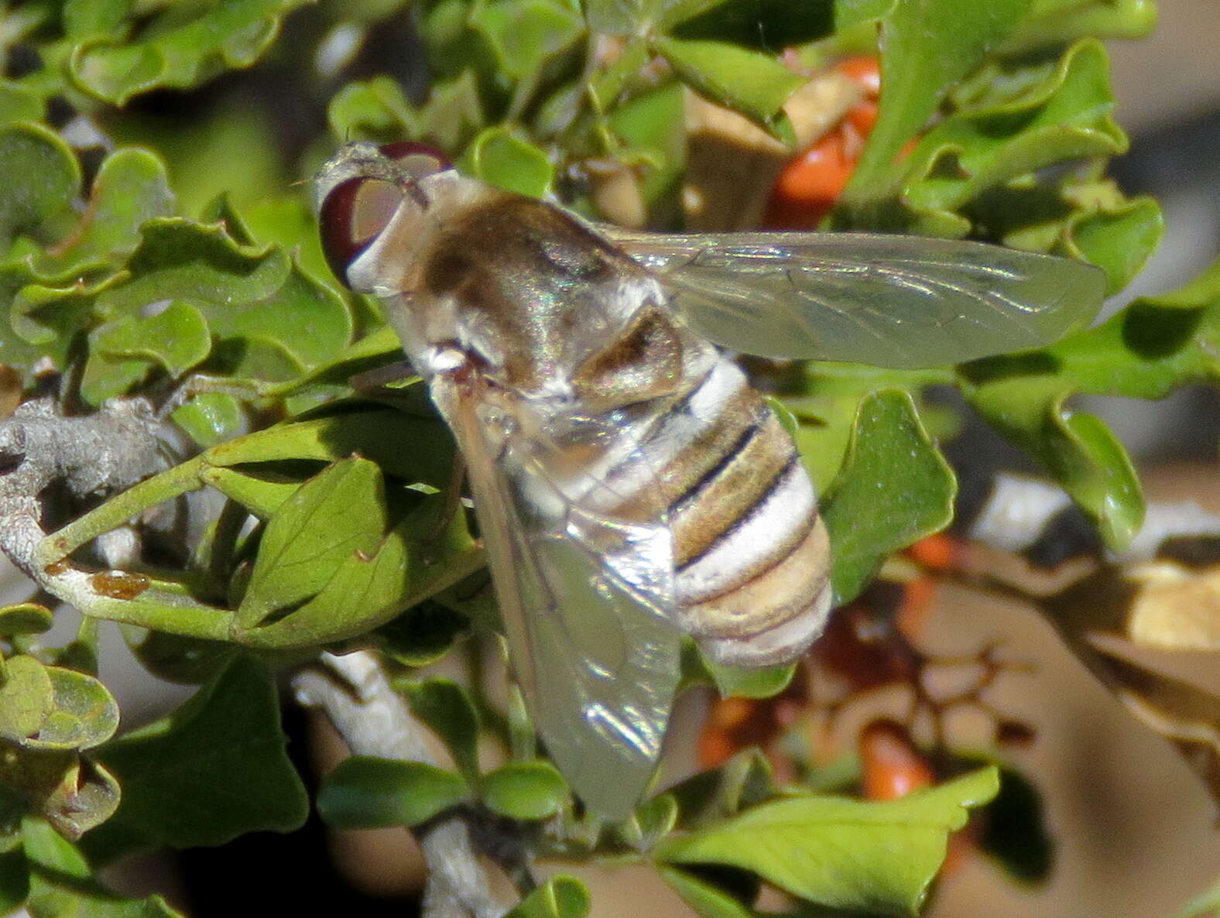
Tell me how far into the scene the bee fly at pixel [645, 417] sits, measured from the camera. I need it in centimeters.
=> 4.1
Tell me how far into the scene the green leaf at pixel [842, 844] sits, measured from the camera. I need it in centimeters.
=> 4.1
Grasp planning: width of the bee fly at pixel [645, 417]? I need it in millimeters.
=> 15
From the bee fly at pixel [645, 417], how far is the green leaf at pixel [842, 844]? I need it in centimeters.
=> 0.9
